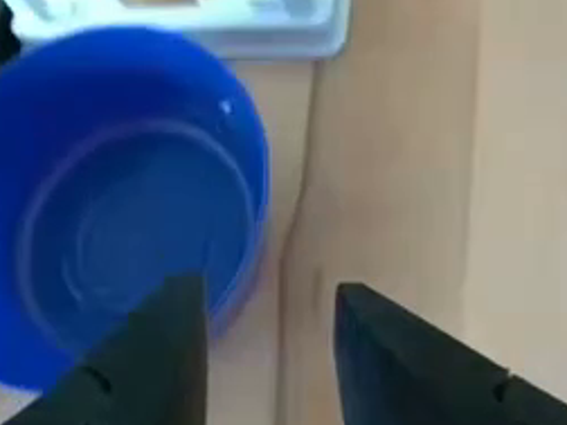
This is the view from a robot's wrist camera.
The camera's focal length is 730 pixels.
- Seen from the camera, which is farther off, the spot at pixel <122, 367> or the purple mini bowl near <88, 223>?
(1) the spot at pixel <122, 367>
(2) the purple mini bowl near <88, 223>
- 2
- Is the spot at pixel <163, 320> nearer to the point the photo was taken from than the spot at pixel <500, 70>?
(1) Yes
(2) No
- 1
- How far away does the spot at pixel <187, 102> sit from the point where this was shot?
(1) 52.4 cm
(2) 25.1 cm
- 2
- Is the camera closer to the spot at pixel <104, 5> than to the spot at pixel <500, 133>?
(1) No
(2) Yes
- 1
